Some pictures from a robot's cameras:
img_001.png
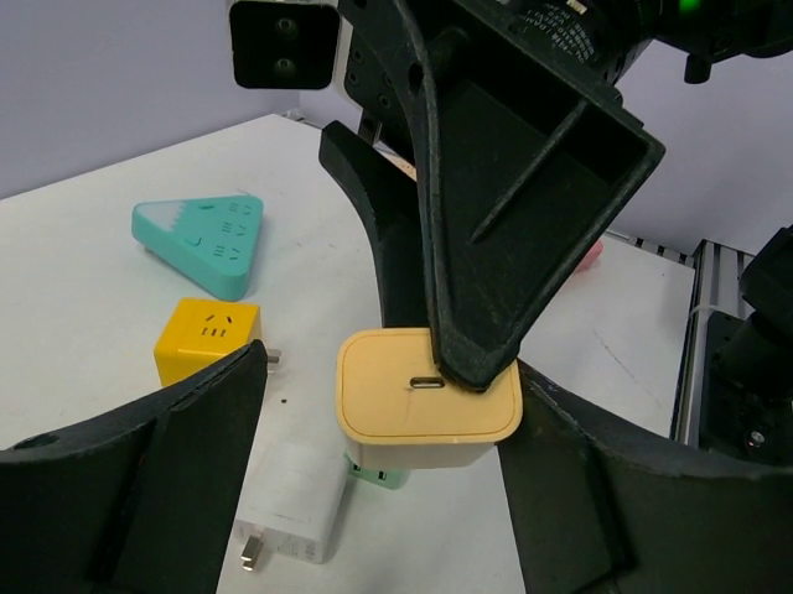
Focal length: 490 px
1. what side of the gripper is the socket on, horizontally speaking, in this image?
left
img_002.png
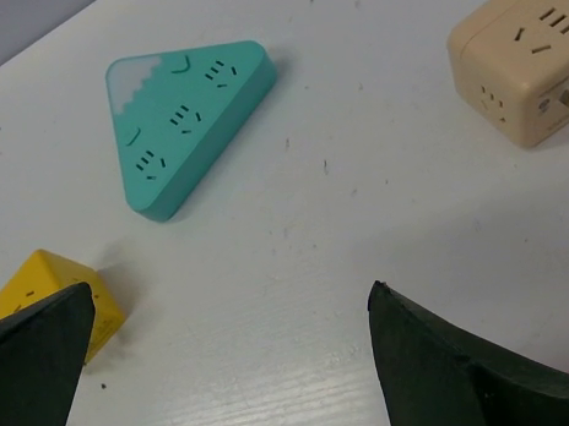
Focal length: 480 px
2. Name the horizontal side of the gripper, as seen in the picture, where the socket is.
left
